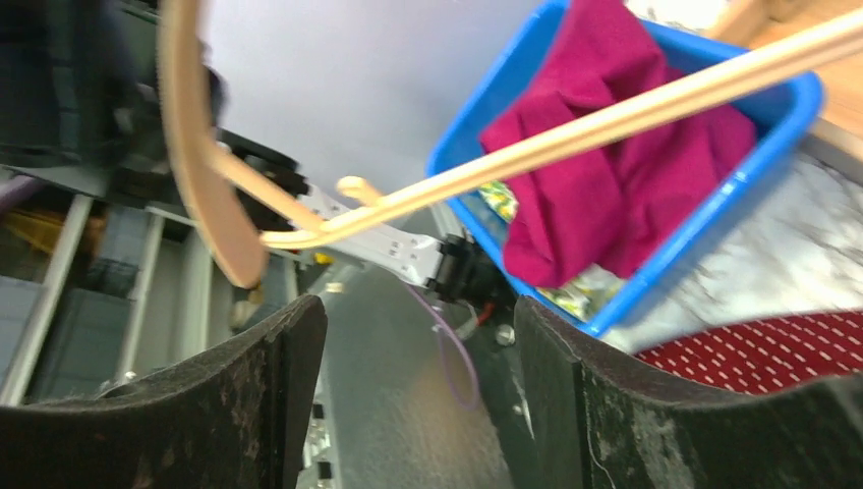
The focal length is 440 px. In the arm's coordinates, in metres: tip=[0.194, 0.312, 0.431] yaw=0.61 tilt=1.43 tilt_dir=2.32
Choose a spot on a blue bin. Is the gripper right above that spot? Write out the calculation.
Blue bin: at (783, 107)
Going straight down, the gripper lands at: (737, 418)
Gap right in the picture ≈ 0.128 m
Gap up in the picture ≈ 0.232 m
Picture right, in the arm's axes = (cos(yaw), sin(yaw)) = (cos(0.61), sin(0.61)) = (0.820, 0.573)
Picture up, in the arm's axes = (-sin(yaw), cos(yaw)) = (-0.573, 0.820)
Move = gap right × picture right + gap up × picture up = 0.128 × (0.820, 0.573) + 0.232 × (-0.573, 0.820) = (-0.028, 0.264) m
Goal = tip + move = (0.194, 0.312) + (-0.028, 0.264) = (0.166, 0.576) m
Distance to move = √((-0.028)² + 0.264²) = 0.265 m
Lined up (within 0.02 m)? 0.265 ≥ 0.02, so no
